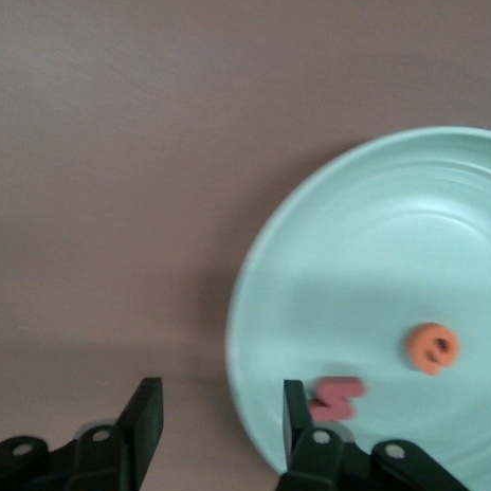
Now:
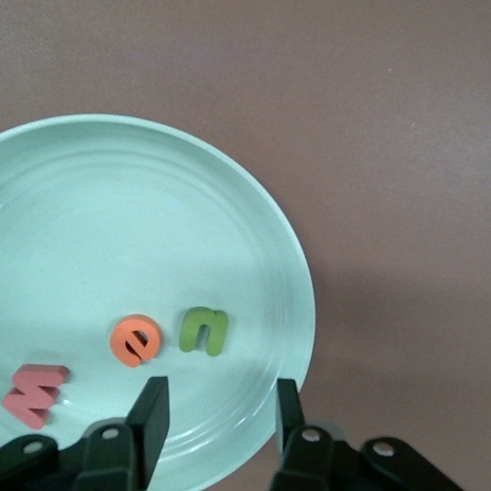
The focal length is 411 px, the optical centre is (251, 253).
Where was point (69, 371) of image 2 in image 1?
[365, 383]
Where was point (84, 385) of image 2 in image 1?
[380, 396]
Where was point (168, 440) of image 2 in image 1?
[455, 448]
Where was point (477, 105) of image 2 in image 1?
out of view
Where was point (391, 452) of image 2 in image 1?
on the gripper
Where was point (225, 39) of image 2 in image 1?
out of view
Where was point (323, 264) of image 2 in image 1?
out of view
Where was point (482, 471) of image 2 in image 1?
out of view
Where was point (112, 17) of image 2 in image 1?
[417, 33]
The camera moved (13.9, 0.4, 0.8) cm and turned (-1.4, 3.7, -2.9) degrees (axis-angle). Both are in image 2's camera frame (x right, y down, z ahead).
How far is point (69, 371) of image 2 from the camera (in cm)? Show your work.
In image 1: (365, 383)
Lens distortion: small
With the camera's turn undone = (365, 383) rotated by (1.4, -3.7, 2.9) degrees = (330, 375)
Shift in x = 330 − 69 = 261 px
Pixels from centre = 330 − 251 = 79 px
Depth = (focal length × move right − pixels from centre × move ahead) / shift = (411 × 13.9 − 79 × 0.8) / 261 = (5712.9 − 63.2) / 261 = 5649.7 / 261 = 21.6 cm
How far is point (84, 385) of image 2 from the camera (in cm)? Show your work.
In image 1: (380, 396)
Lens distortion: small
With the camera's turn undone = (380, 396) rotated by (1.4, -3.7, 2.9) degrees = (344, 388)
Shift in x = 344 − 84 = 260 px
Pixels from centre = 344 − 251 = 93 px
Depth = (focal length × move right − pixels from centre × move ahead) / shift = (411 × 13.9 − 93 × 0.8) / 260 = (5712.9 − 74.4) / 260 = 5638.5 / 260 = 21.7 cm
